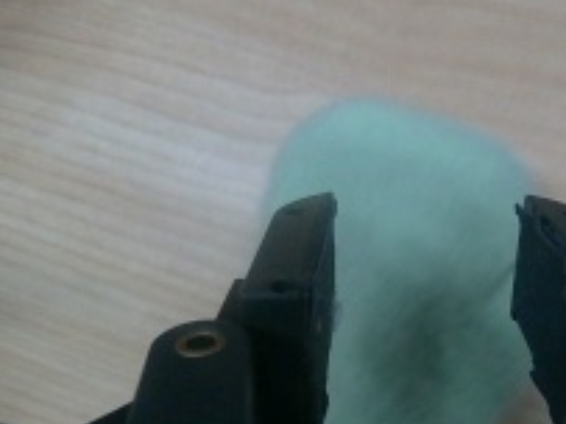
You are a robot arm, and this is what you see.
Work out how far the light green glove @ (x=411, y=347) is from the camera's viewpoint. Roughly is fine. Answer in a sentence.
I'd estimate 11 cm.
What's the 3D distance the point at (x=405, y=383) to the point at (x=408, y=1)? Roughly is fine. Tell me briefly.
Somewhere around 14 cm.
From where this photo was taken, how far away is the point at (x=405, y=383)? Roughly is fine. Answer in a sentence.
Its depth is about 11 cm.
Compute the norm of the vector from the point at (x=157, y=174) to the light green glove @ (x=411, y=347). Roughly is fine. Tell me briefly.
Straight line: 10 cm.
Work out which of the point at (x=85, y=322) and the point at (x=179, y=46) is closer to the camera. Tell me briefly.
Going with the point at (x=85, y=322).
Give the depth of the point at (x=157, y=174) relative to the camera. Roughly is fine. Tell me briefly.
Around 19 cm.
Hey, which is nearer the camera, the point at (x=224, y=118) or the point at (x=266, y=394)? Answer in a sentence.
The point at (x=266, y=394) sits closer.
